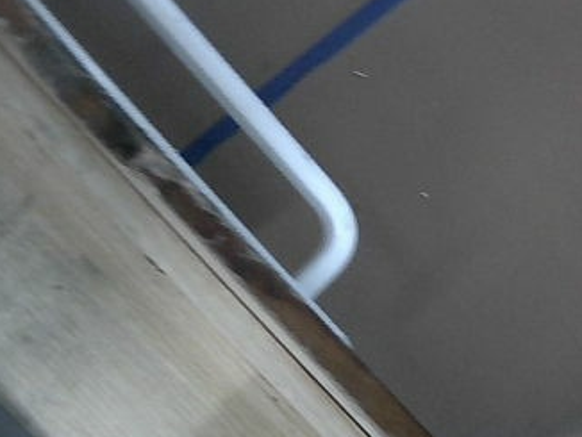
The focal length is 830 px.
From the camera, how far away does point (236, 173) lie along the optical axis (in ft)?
1.27

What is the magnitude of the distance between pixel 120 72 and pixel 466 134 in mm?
163

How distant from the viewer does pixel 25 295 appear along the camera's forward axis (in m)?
0.27

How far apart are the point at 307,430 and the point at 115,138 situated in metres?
0.13

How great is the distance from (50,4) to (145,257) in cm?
15.7

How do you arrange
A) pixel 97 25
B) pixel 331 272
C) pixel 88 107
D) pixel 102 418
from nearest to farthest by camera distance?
1. pixel 88 107
2. pixel 331 272
3. pixel 102 418
4. pixel 97 25

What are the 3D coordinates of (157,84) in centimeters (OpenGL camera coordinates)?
(-6.0, 6.1, -38.2)

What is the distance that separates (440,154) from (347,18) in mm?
76

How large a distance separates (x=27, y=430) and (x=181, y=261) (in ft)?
0.25

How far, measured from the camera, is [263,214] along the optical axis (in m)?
0.39

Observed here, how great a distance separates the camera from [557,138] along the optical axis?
398 mm

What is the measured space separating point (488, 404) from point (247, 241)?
0.746 ft

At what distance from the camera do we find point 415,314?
0.40 meters

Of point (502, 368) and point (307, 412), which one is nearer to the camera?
point (307, 412)

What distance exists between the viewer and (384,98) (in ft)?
1.28

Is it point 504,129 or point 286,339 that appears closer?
point 286,339

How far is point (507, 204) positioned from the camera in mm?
397

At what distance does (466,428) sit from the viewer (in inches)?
15.74

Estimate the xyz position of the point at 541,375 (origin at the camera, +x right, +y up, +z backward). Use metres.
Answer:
(0.123, -0.077, -0.402)

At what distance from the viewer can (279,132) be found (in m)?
0.25

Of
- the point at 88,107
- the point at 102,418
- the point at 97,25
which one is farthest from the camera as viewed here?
the point at 97,25

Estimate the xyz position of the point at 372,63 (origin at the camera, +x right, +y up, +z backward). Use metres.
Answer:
(0.038, 0.072, -0.389)

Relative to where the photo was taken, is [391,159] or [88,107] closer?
[88,107]
